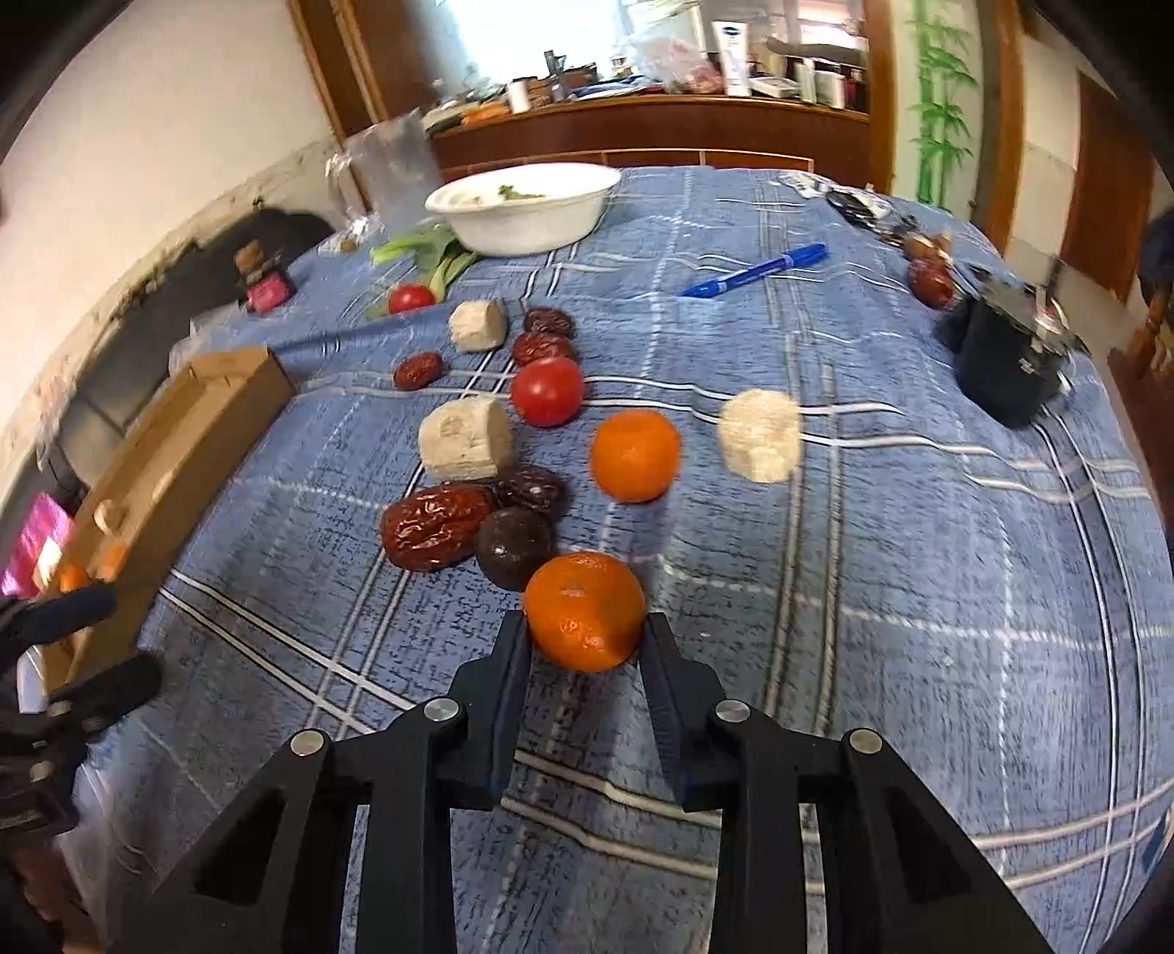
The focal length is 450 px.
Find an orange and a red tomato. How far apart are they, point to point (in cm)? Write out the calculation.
Orange: pixel (585, 601), depth ≈ 11.1 cm
Red tomato: pixel (548, 389), depth ≈ 17.6 cm
Offset in the image plane ≈ 7.2 cm
Depth offset = 17.6 - 11.1 = 6.5 cm
Total distance = sqrt(offset in the image plane^2 + depth offset^2) = sqrt(7.2^2 + 6.5^2) = 9.7 cm
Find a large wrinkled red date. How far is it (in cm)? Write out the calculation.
Location: (430, 528)
Opposite edges: (428, 488), (451, 564)
Span in the image = sqrt((451 - 428)^2 + (564 - 488)^2) = 79 px
Physical span ≈ 2.8 cm
Distance = focal length * physical span / span in the image = 450 * 2.8 / 79 = 15.9 cm
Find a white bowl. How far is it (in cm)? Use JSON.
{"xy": [491, 223], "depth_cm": 26.8}
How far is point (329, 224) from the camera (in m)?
1.090
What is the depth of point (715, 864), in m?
0.087
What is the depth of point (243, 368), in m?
0.267
